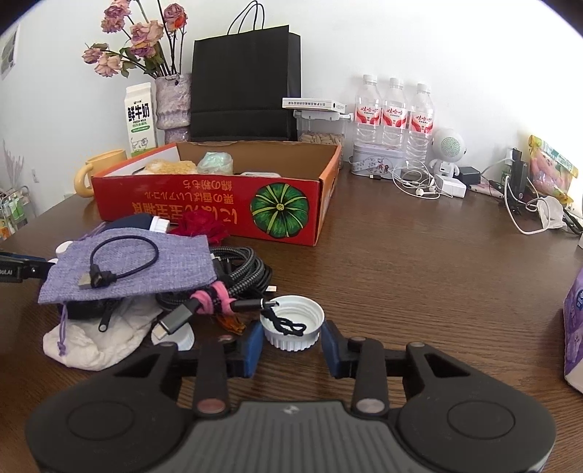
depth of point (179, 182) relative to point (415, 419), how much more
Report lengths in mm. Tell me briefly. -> Approximately 219 mm.
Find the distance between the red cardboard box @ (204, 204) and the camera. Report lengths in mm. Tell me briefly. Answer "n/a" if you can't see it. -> Roughly 278 mm.
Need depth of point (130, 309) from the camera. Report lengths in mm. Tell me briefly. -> Looks like 177 mm.
